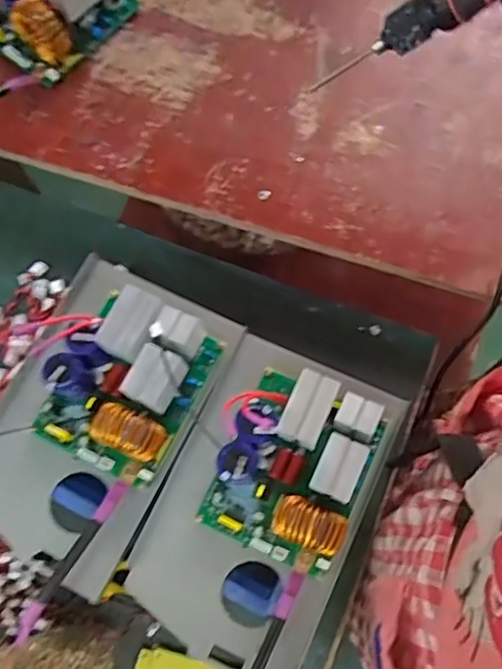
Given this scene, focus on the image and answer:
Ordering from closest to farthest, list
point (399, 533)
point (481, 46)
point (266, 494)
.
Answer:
point (399, 533)
point (266, 494)
point (481, 46)

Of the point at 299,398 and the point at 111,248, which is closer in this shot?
the point at 299,398

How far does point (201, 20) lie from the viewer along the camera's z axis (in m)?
0.72

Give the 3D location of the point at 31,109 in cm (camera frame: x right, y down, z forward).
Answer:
(-23.6, -24.3, 69.2)

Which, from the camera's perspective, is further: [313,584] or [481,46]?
[481,46]

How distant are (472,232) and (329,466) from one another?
0.30 meters

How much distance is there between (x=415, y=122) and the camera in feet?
2.17

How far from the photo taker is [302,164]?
0.65 m

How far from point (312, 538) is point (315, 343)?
0.25 meters

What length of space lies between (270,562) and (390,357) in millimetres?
261

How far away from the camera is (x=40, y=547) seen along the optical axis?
0.53 meters

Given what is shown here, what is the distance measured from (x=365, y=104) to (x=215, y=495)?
0.45 meters

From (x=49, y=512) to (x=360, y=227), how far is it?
404mm

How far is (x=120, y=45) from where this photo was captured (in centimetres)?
71.4

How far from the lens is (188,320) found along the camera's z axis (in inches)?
20.00

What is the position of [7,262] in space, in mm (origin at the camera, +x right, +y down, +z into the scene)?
(-273, -79, 708)

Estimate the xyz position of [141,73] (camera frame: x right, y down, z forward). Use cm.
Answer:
(-11.9, -28.8, 70.1)

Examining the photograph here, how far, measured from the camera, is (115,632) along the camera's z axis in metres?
0.58

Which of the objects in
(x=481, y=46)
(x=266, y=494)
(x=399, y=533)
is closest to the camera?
(x=399, y=533)

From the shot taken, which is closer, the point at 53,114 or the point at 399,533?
the point at 399,533

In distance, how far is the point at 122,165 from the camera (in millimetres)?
661

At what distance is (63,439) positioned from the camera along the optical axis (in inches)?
20.92

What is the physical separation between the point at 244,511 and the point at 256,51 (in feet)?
1.65
